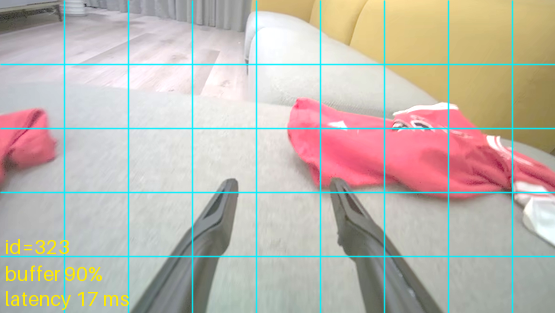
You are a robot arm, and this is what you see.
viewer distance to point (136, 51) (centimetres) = 170.6
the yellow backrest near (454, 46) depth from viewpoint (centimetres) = 74.0
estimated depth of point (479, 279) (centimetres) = 15.1
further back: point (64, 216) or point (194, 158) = point (194, 158)
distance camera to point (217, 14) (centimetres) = 316.1
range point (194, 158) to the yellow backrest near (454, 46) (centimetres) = 91.2
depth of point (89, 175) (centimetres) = 17.3
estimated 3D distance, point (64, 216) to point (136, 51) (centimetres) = 196.1
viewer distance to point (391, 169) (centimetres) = 20.1
